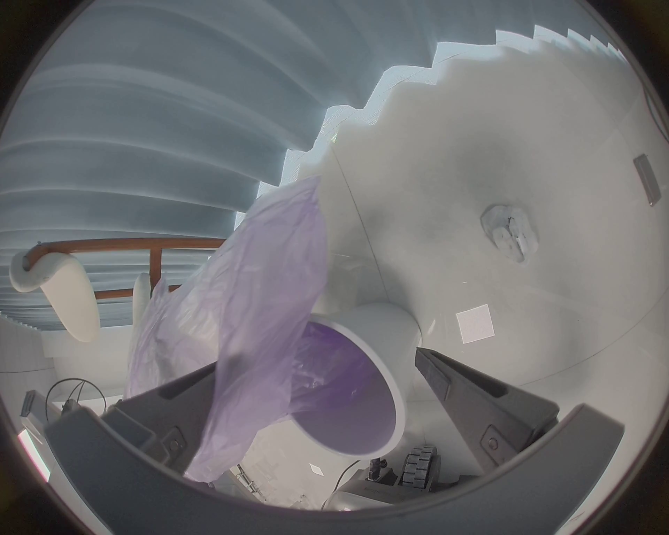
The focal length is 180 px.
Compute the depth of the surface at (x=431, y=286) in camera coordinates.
Roughly 0.352 m.
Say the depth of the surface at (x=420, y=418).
Estimated at 0.327 m.
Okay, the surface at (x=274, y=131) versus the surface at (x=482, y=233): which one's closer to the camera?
The closer one is the surface at (x=482, y=233).
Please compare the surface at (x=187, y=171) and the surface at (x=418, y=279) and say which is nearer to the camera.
Should be the surface at (x=418, y=279).
